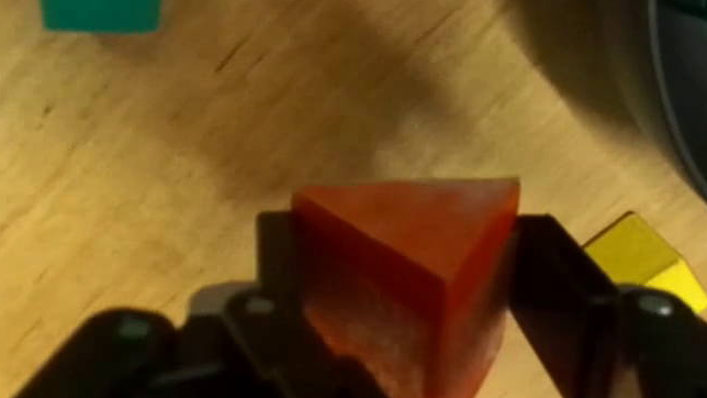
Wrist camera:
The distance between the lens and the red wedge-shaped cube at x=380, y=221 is 6 in.
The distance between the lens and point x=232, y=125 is 8 in.
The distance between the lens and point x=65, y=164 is 8 in.
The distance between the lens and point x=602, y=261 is 10 in.
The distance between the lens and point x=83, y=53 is 8 in.
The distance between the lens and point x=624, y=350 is 5 in.
